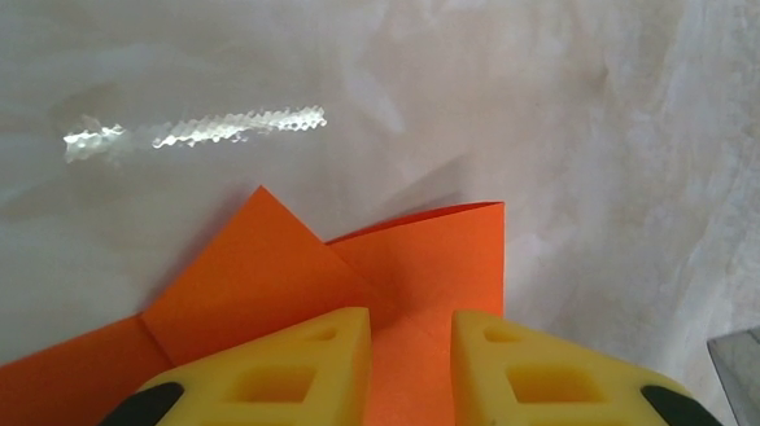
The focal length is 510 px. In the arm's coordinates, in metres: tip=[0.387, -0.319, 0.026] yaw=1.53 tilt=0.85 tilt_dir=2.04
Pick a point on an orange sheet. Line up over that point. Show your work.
Orange sheet: pixel (266, 277)
Going straight down, the gripper lands at: (388, 323)
Offset right in the picture ~ -0.025 m
Offset up in the picture ~ 0.015 m
Picture right, in the arm's axes = (cos(yaw), sin(yaw)) = (cos(1.53), sin(1.53)) = (0.041, 0.999)
Picture up, in the arm's axes = (-sin(yaw), cos(yaw)) = (-0.999, 0.041)
Move = offset right * picture right + offset up * picture up = -0.025 * (0.041, 0.999) + 0.015 * (-0.999, 0.041) = (-0.016, -0.024) m
Goal = tip + move = (0.387, -0.319) + (-0.016, -0.024) = (0.371, -0.343) m
Length of the move = sqrt((-0.016)**2 + (-0.024)**2) = 0.029 m
Lined up to begin with (within 0.02 m)? 0.029 >= 0.02, so no
